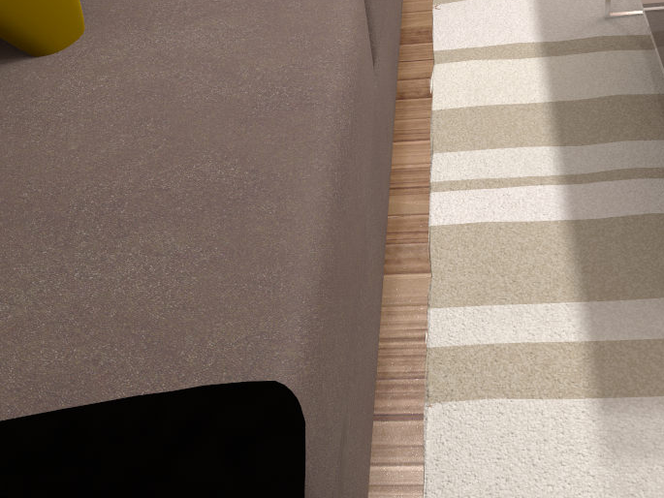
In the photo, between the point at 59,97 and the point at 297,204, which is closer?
the point at 297,204

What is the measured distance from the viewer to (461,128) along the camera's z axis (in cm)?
201

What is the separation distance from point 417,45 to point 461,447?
1.25m

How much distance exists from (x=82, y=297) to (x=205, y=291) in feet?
0.45

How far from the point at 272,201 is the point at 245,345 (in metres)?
0.22

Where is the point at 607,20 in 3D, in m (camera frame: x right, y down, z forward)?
(0.73, -0.61, 2.24)

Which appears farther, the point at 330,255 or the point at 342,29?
the point at 342,29

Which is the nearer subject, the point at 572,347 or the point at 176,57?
the point at 176,57

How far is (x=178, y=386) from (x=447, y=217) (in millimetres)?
1022

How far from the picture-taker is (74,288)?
988mm

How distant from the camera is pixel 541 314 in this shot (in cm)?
157

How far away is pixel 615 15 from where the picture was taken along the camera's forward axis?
2239 millimetres

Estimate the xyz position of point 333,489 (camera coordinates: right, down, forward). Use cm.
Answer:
(0, 29, 106)

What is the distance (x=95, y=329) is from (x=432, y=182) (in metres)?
1.08

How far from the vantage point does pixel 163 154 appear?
1.13 m

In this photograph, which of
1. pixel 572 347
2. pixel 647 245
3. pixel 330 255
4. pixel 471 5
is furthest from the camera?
pixel 471 5

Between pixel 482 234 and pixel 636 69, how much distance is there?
0.68 m

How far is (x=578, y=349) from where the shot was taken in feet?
4.94

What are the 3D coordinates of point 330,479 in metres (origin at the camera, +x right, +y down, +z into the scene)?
(0.00, 0.26, 0.99)

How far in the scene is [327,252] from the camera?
40.5 inches

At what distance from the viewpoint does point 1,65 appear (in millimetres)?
1388

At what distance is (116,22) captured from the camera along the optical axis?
1.44 meters

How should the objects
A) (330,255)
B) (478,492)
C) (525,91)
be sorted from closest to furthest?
(330,255) < (478,492) < (525,91)
